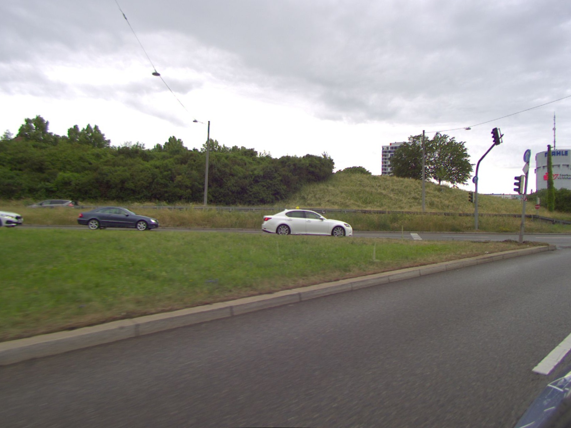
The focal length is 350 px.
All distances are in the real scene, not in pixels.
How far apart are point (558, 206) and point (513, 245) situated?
182ft

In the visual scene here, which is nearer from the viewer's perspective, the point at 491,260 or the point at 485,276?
the point at 485,276

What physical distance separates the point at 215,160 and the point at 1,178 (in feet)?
81.2

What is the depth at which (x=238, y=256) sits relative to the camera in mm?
8682

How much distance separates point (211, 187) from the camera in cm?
4533

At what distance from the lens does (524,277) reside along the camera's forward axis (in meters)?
8.55

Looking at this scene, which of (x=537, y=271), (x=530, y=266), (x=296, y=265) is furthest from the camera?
(x=530, y=266)

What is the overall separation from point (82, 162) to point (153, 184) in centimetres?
1070

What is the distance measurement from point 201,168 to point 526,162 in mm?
38590

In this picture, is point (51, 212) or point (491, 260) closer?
point (491, 260)

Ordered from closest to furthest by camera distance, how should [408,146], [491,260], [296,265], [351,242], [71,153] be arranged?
[296,265] → [491,260] → [351,242] → [71,153] → [408,146]

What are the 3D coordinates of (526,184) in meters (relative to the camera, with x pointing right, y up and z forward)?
(11.14, 1.31, 16.73)

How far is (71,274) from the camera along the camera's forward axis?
6.43 m

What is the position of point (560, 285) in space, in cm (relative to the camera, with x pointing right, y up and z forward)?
(572, -143, 757)

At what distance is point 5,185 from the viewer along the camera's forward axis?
3992 cm

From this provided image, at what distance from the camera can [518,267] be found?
9986mm

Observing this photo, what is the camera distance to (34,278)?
614 cm

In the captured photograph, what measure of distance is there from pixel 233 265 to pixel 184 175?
39092 mm

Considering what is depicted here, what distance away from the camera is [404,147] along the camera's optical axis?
219ft

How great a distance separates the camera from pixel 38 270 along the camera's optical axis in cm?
663

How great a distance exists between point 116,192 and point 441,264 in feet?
136

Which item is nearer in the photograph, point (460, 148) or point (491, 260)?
point (491, 260)

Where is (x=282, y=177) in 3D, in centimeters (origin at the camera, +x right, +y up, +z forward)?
(-46, 476, 4850)
